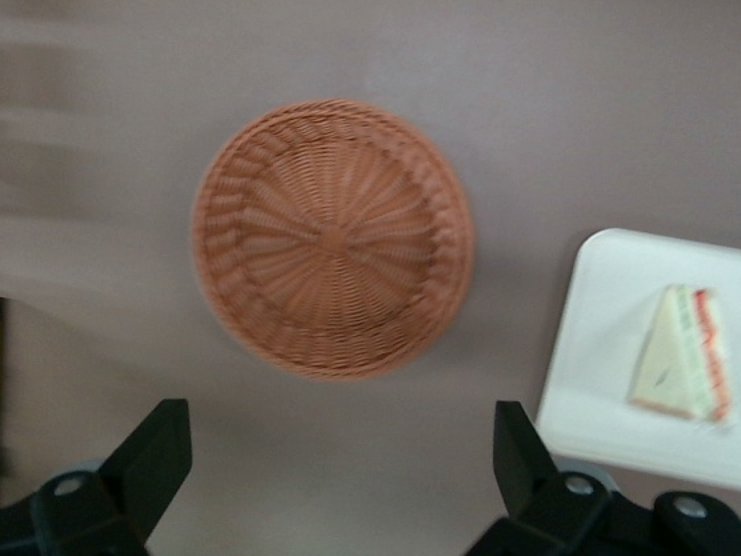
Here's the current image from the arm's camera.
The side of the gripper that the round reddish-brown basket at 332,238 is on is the left.
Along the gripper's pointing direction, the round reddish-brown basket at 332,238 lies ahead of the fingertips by 41.0 cm.
